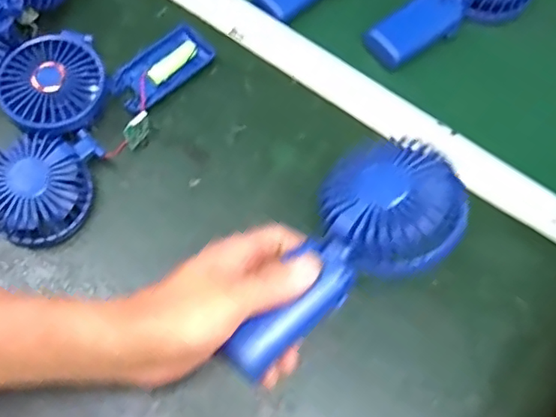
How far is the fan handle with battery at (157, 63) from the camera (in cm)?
51.4
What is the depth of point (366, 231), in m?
0.337
